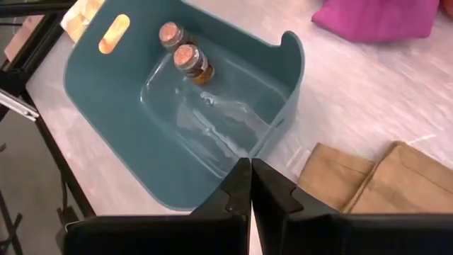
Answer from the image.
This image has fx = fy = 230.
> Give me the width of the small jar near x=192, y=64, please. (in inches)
1.4 in
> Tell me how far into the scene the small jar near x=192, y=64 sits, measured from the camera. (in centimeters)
29.6 cm
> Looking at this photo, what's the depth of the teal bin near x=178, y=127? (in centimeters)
34.2 cm
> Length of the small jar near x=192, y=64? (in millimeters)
60 mm
